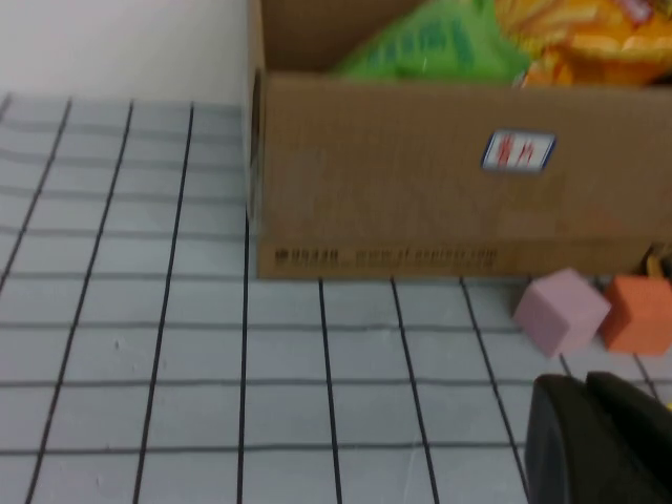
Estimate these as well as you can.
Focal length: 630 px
In reality, the pink cube at pixel 561,312 is 0.052 m wide.
From the look of it, the orange foam cube at pixel 637,322 is 0.385 m from the camera.
Going straight from the pink cube at pixel 561,312 to the orange foam cube at pixel 637,322 covers 0.051 m.
